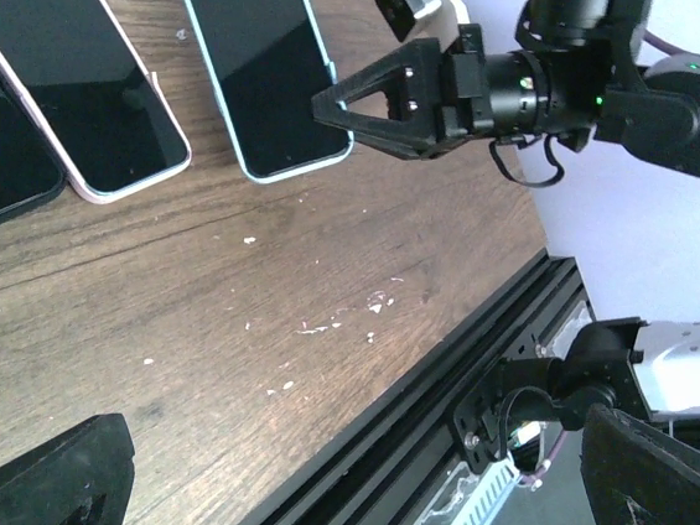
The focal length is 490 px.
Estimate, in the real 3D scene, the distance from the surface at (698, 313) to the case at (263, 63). 67.5 cm
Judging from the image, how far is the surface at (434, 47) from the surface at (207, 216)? 18.2 cm
